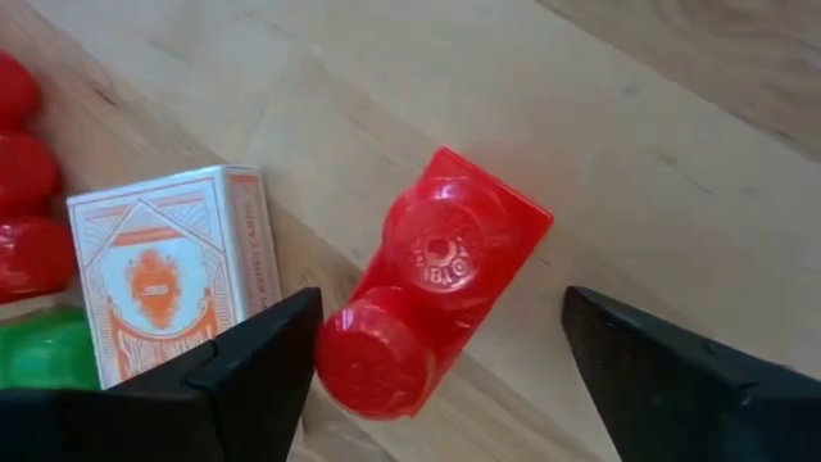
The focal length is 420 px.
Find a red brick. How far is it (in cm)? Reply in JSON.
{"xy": [430, 289], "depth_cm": 8.9}
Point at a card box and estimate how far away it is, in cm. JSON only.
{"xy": [168, 271], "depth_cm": 12.8}
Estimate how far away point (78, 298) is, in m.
0.164
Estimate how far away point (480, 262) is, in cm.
8.6
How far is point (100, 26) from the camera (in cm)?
14.6
